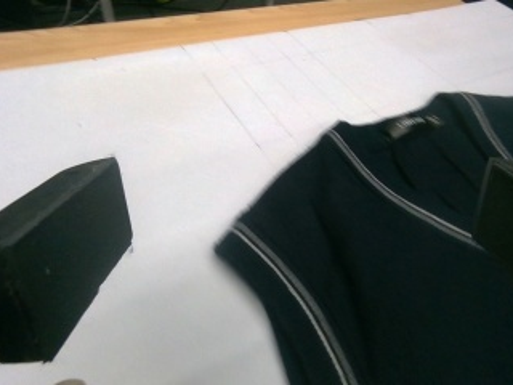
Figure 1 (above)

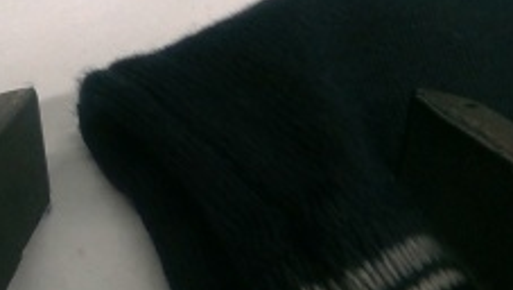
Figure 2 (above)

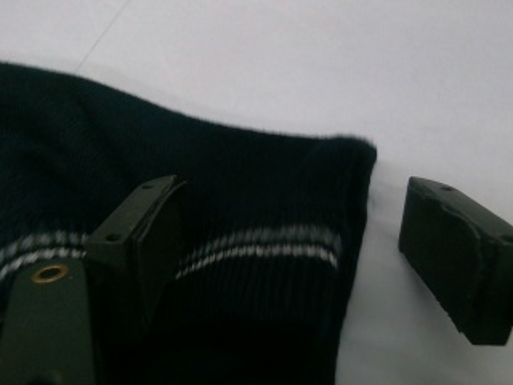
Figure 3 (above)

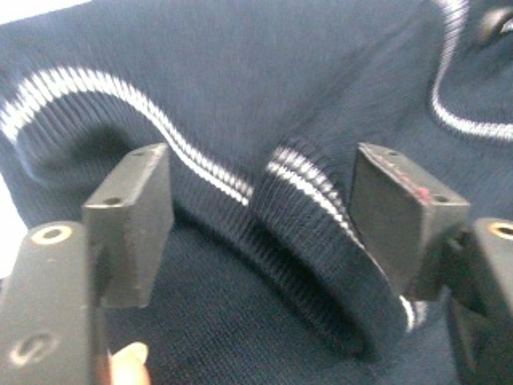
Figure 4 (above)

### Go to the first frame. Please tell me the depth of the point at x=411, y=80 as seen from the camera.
The distance between the camera and the point at x=411, y=80 comes out to 35.3 centimetres.

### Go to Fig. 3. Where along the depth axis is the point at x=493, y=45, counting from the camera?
By my estimate, the point at x=493, y=45 is 17.0 centimetres from the camera.

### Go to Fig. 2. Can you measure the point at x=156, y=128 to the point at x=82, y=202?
Measured in 3D, the distance from the point at x=156, y=128 to the point at x=82, y=202 is 2.3 centimetres.

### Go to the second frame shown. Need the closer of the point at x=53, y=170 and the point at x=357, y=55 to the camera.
Of the point at x=53, y=170 and the point at x=357, y=55, the one in front from the camera's view is the point at x=53, y=170.

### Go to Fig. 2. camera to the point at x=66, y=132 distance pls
The photo places the point at x=66, y=132 at a depth of 10.3 centimetres.

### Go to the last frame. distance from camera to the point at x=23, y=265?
Looking through the camera, the point at x=23, y=265 is about 6.4 centimetres away.

